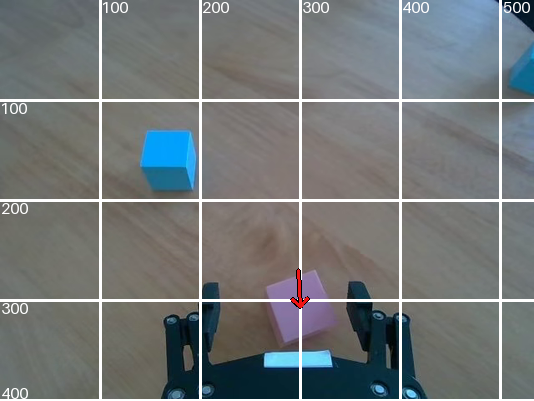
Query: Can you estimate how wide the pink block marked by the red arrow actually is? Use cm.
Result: 3.1 centimeters
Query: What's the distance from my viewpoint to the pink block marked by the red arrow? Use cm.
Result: 17.2 centimeters
